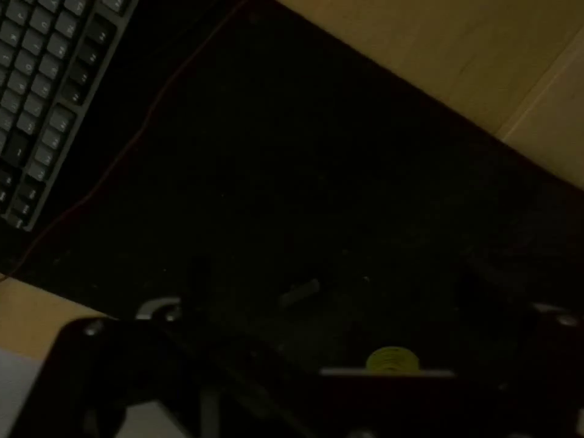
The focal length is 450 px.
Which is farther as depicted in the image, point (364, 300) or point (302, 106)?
point (364, 300)

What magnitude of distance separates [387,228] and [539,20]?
0.225 meters

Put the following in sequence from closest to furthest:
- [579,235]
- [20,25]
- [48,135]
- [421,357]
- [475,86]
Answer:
1. [20,25]
2. [48,135]
3. [475,86]
4. [579,235]
5. [421,357]

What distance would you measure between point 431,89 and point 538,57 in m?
0.092

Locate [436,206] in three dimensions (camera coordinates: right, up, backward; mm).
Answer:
(149, 13, -476)

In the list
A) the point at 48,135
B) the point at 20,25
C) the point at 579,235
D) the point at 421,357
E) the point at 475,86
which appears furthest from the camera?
the point at 421,357

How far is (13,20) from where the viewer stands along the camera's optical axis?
0.342m

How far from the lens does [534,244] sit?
0.505 metres

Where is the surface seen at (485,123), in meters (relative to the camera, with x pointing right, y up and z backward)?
(0.181, 0.090, -0.436)

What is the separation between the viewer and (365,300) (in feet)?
1.741

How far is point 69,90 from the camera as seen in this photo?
1.191 feet

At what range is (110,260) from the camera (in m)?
0.487

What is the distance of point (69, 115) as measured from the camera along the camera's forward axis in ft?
1.232

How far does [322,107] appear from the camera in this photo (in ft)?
1.366

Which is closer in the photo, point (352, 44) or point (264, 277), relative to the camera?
point (352, 44)

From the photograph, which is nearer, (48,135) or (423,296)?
(48,135)

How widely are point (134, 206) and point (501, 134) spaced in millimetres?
370

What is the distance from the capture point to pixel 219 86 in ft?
1.314

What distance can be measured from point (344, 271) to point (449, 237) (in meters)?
0.117

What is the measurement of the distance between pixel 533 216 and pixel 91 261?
47.9cm

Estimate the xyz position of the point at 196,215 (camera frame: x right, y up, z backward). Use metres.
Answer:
(-0.101, 0.004, -0.465)

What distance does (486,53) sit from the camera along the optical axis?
1.321ft

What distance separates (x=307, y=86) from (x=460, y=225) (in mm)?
223
